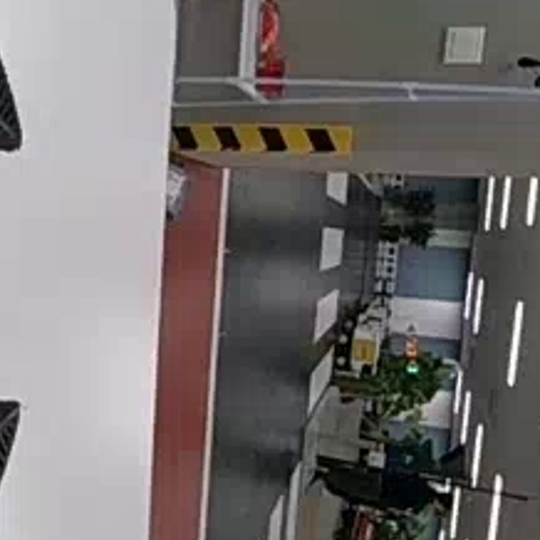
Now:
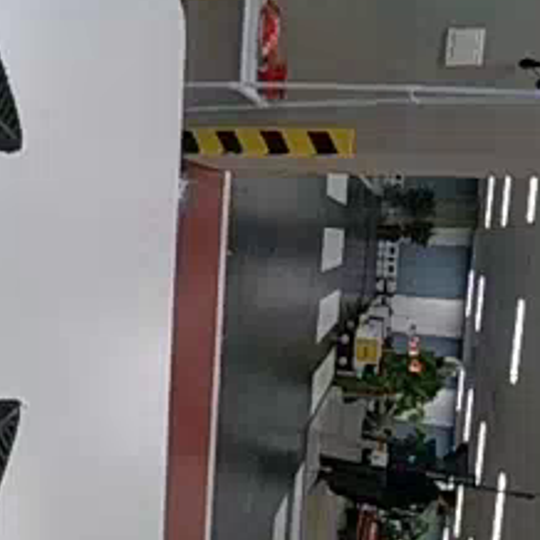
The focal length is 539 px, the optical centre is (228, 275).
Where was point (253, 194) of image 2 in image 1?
[252, 192]
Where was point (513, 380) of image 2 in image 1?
[511, 382]
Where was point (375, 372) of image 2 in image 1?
[372, 373]
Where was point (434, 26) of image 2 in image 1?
[433, 24]
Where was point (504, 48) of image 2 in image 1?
[502, 46]
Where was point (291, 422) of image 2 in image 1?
[287, 423]
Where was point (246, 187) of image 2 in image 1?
[244, 184]
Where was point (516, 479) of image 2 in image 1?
[512, 481]
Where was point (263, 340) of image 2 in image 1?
[261, 339]
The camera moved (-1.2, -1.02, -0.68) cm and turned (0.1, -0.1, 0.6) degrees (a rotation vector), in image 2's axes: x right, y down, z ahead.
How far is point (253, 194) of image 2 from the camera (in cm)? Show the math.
Match in image 1: (252, 192)
Lens distortion: small
Corrected for the turn = (252, 192) rotated by (-0.1, 0.1, -0.6) degrees = (252, 193)
Shift in x = 252 - 253 = -1 px, too small to triangulate
Estimated depth ≈ 366.5 cm
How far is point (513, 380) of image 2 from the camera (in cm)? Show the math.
Match in image 1: (511, 382)
Lens distortion: small
Corrected for the turn = (511, 382) rotated by (-0.1, 0.1, -0.6) degrees = (513, 380)
Shift in x = 513 - 513 = 0 px, too small to triangulate
Estimated depth ≈ 777.3 cm
